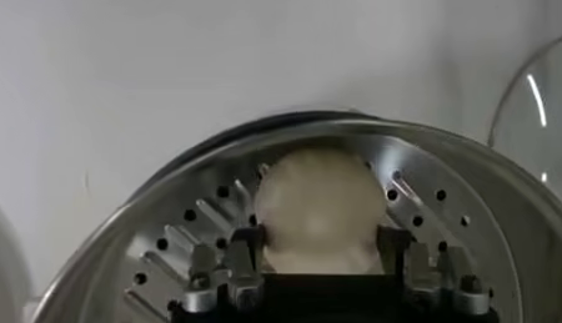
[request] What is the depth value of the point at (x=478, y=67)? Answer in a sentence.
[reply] That's 40.5 cm.
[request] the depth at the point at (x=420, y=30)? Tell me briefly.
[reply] Around 39.5 cm.
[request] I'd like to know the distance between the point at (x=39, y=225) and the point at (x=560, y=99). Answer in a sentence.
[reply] It's about 52.3 cm.
